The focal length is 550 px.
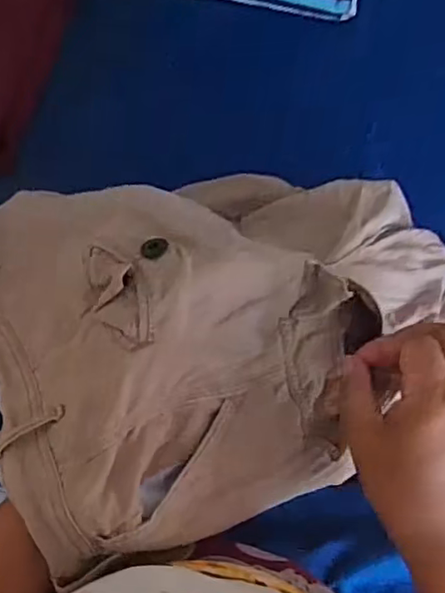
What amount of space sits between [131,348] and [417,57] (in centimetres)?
42.9

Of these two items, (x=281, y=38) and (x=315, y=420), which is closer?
(x=315, y=420)

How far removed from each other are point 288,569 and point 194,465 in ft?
0.344

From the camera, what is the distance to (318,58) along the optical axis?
0.648 metres

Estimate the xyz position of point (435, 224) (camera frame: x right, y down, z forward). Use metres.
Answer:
(0.181, -0.046, 0.593)

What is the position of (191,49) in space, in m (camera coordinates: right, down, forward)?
(-0.044, -0.225, 0.654)

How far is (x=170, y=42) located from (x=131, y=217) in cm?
30.4

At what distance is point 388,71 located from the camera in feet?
2.088

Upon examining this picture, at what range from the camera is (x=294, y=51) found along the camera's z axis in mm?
652

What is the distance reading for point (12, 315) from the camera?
40.8cm

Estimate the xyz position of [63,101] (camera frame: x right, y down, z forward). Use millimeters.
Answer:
(-170, -183, 621)

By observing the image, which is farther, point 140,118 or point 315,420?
point 140,118

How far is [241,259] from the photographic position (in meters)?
0.381

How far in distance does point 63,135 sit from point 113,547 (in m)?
0.460

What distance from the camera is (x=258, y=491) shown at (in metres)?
0.359

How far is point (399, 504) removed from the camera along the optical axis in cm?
32.1

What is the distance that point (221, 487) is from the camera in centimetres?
34.4

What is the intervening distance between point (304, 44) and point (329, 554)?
48.0 cm

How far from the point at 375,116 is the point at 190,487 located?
436mm

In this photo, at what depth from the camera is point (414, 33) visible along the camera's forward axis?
25.09 inches
